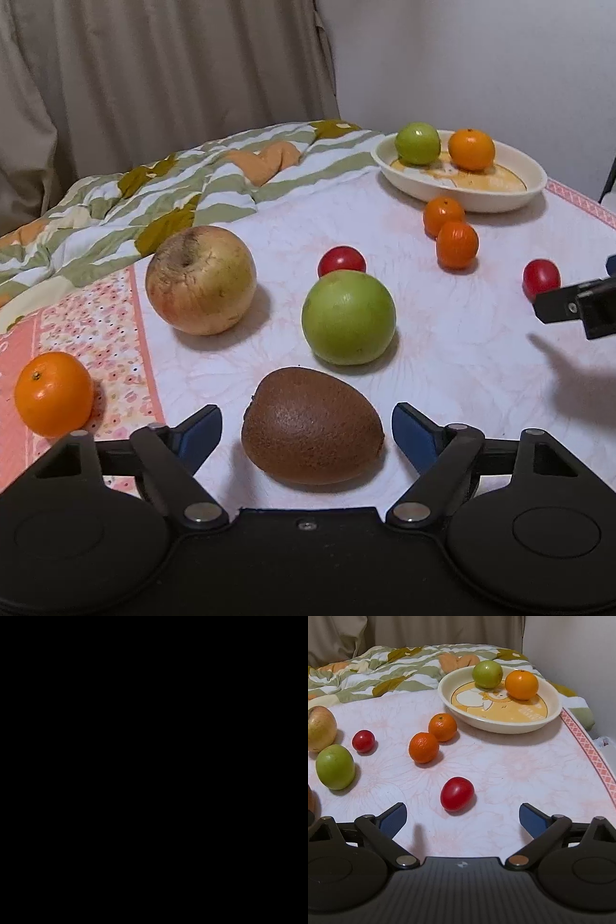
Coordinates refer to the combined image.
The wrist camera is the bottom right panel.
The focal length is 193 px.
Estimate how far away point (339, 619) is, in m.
0.81
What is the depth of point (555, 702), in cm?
27.3
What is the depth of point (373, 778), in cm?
21.2
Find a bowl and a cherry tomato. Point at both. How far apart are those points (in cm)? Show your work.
Bowl: at (548, 721), depth ≈ 22.9 cm
Cherry tomato: at (457, 793), depth ≈ 17.6 cm
Offset across the image ≈ 14.3 cm
Depth offset = 22.9 - 17.6 = 5.3 cm
Straight-line distance = sqrt(offset across the image^2 + depth offset^2) = sqrt(14.3^2 + 5.3^2) = 15.3 cm
